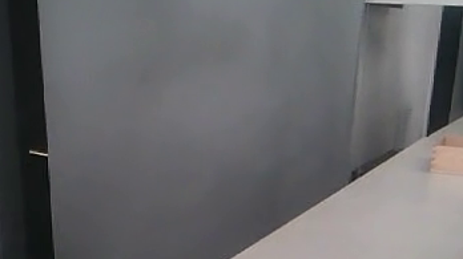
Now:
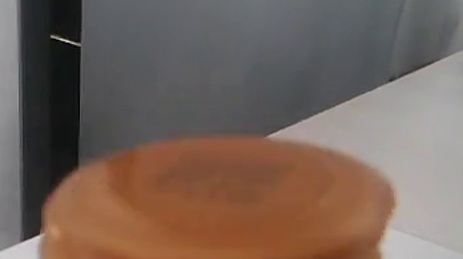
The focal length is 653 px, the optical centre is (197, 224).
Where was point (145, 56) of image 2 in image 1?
[115, 190]
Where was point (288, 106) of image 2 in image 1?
[257, 214]
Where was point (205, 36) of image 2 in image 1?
[170, 163]
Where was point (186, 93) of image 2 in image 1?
[158, 217]
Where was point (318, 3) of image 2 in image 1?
[273, 117]
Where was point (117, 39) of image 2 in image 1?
[87, 179]
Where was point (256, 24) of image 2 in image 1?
[216, 145]
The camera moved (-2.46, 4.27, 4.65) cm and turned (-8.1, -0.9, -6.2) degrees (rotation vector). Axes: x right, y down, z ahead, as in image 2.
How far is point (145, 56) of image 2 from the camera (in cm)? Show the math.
In image 1: (115, 190)
Lens distortion: small
With the camera's turn undone = (115, 190) rotated by (8.1, 0.9, 6.2) degrees = (133, 88)
Shift in y = 88 − 56 = 32 px
Pixels from centre = 88 − 224 = -136 px
Depth = (focal length × move down − pixels from centre × move ahead) ÷ shift = (653 × 4.27 − (-136) × 4.65) ÷ 32 = (2788.31 − (-632.4)) ÷ 32 = 3420.71 ÷ 32 = 106.9 cm
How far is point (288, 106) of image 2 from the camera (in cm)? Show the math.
In image 1: (257, 214)
Lens distortion: small
With the camera's turn undone = (257, 214) rotated by (8.1, 0.9, 6.2) degrees = (274, 128)
Shift in y = 128 − 106 = 22 px
Pixels from centre = 128 − 224 = -96 px
Depth = (focal length × move down − pixels from centre × move ahead) ÷ shift = (653 × 4.27 − (-96) × 4.65) ÷ 22 = (2788.31 − (-446.4)) ÷ 22 = 3234.71 ÷ 22 = 147.0 cm
